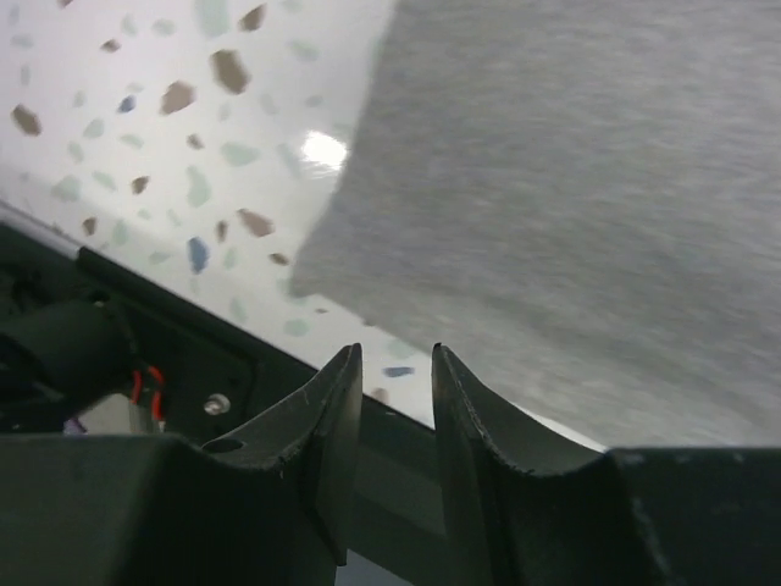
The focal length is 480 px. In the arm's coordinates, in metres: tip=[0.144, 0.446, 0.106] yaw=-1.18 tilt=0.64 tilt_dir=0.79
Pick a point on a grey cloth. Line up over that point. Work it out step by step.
Grey cloth: at (557, 204)
Going straight down, the gripper lands at: (451, 282)
Error right in the picture ≈ 0.046 m
Error up in the picture ≈ 0.040 m
Picture right, in the arm's axes = (cos(yaw), sin(yaw)) = (cos(-1.18), sin(-1.18)) = (0.381, -0.925)
Picture up, in the arm's axes = (-sin(yaw), cos(yaw)) = (0.925, 0.381)
Move = error right × picture right + error up × picture up = 0.046 × (0.381, -0.925) + 0.040 × (0.925, 0.381) = (0.055, -0.027) m
Goal = tip + move = (0.144, 0.446) + (0.055, -0.027) = (0.199, 0.419) m
Distance to move = √(0.055² + (-0.027)²) = 0.061 m
Lined up before moving (within 0.02 m)? 0.061 ≥ 0.02, so no
